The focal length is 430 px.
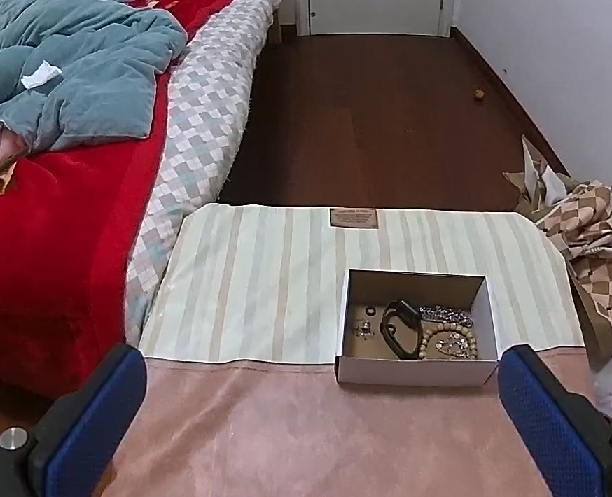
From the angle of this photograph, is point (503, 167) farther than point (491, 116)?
No

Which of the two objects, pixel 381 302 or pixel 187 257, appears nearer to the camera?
pixel 381 302

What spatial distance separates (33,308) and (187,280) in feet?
0.84

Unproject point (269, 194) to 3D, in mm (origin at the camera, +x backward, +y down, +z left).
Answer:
(-1407, -176, 119)

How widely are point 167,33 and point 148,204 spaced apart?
570mm

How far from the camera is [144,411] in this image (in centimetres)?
46.8

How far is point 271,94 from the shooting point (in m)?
1.86

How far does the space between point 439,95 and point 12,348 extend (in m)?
1.90

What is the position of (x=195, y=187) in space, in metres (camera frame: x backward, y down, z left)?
(-0.739, -0.106, 0.197)

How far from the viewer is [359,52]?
7.157 ft

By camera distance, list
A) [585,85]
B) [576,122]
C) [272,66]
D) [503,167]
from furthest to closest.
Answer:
[272,66] > [503,167] > [576,122] > [585,85]

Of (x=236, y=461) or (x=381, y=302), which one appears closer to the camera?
(x=236, y=461)

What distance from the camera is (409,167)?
1.49m

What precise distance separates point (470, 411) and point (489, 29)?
200.5 cm

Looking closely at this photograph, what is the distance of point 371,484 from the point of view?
41.1cm

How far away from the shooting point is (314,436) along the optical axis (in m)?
0.45

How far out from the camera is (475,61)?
2.04 meters

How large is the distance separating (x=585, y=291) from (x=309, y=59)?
1.82 meters

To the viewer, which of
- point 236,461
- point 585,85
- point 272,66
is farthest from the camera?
point 272,66

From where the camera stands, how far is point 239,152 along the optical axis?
1571 millimetres

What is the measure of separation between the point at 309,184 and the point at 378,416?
1.06 meters

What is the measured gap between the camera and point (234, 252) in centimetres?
63.7

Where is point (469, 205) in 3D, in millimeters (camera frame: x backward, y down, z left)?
(-1353, -139, -544)
